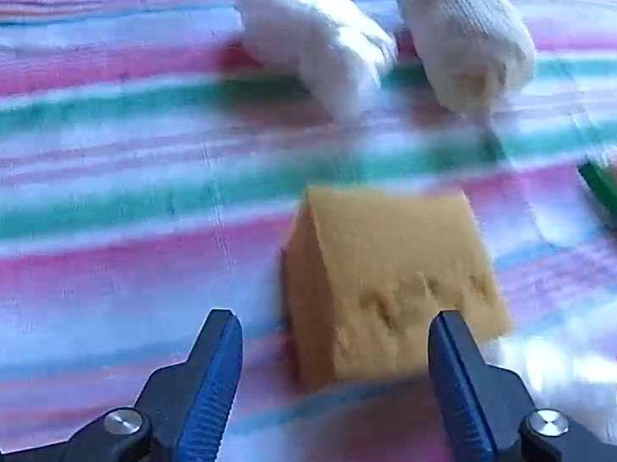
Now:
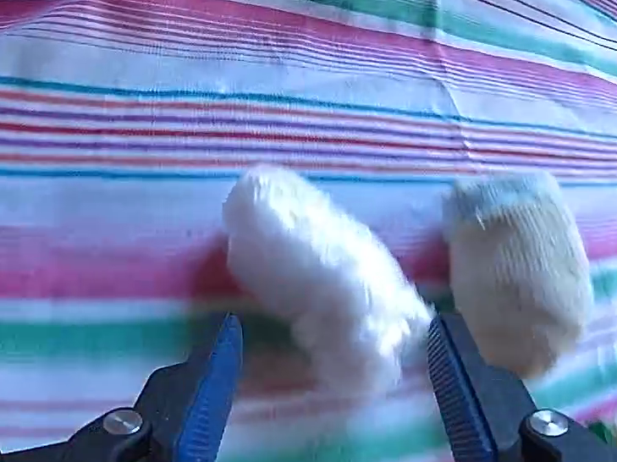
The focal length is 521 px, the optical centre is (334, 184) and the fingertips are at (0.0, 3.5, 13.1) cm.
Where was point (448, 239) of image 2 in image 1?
[407, 24]
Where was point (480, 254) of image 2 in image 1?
[425, 11]
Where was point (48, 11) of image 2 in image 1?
out of view
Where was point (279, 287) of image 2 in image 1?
[281, 38]
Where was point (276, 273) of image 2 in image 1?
[277, 29]
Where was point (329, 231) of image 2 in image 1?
out of view
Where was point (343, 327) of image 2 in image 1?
[325, 40]
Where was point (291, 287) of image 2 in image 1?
[288, 34]
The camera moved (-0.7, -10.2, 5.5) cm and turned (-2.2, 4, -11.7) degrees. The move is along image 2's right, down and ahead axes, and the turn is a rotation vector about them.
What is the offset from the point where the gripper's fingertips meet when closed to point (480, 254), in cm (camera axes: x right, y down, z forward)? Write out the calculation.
Same point in image 1: (425, 11)
Lens distortion: small
With the camera's turn undone = (425, 11) rotated by (2.2, -4, 11.7) degrees = (424, 9)
Shift in y = 9 - 254 = -245 px
Pixels from centre = 9 - 184 = -175 px
Depth = (focal length * move down - pixels from centre * move ahead) / shift = (521 * (-10.2) - (-175) * 5.5) / (-245) = (-5314.2 - (-962.5)) / (-245) = -4351.7 / (-245) = 17.8 cm
Right of the camera: about 5.2 cm
Down from the camera: about 2.5 cm
Offset = (right, down, depth) - fingertips = (5.2, 2.5, 17.8) - (0.0, 3.5, 13.1) = (5.2, -1.0, 4.7) cm
Would the fingertips close on that exact spot? no
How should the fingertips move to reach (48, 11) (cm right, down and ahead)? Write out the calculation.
Same point in image 1: out of view, so can't triangulate
Estimated depth: about 15.1 cm
Right of the camera: about -9.7 cm
Down from the camera: about -5.9 cm
Offset = (right, down, depth) - fingertips = (-9.7, -5.9, 15.1) - (0.0, 3.5, 13.1) = (-9.7, -9.4, 2.0) cm
Would the fingertips close on that exact spot? no
